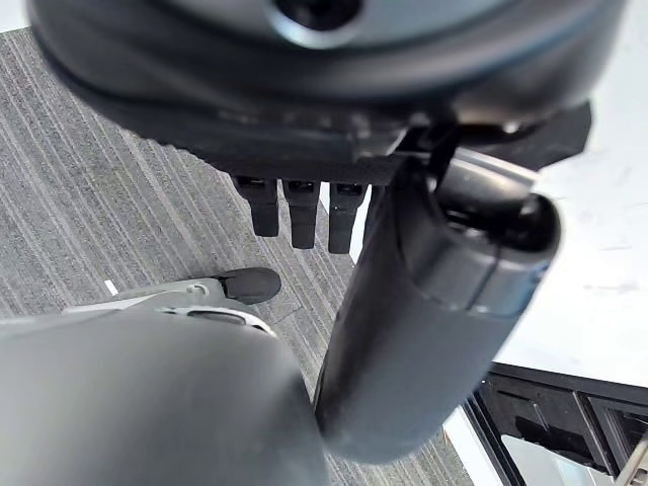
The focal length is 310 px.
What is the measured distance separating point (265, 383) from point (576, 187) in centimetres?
28.8

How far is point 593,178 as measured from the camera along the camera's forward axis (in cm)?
24.1

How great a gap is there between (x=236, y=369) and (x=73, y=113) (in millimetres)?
626

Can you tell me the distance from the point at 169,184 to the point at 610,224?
0.595 meters

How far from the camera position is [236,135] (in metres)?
0.052

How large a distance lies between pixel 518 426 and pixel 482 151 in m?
0.601

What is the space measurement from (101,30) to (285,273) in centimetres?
56.3

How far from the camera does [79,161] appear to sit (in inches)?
19.51

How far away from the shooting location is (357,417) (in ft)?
0.244

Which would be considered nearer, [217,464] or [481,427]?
[217,464]

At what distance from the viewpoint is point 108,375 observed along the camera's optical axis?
2.93 inches

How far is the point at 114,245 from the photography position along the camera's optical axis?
50.5cm

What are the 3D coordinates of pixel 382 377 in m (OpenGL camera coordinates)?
(0.009, -0.025, -0.063)

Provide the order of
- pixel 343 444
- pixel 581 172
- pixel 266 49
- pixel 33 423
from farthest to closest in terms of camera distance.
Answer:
pixel 581 172 > pixel 343 444 > pixel 33 423 > pixel 266 49

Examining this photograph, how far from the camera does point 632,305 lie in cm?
26.6

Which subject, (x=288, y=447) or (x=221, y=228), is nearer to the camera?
(x=288, y=447)

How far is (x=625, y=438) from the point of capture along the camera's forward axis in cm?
32.7

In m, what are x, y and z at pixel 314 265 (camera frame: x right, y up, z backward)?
(-0.047, -0.024, -0.617)

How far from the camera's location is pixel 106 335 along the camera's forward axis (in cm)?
8.6

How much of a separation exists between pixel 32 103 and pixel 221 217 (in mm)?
329

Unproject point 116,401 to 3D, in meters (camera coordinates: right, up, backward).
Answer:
(-0.049, -0.033, -0.068)

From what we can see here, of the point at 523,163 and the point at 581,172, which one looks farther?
the point at 581,172

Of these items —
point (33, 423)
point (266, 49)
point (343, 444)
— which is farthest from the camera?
point (343, 444)
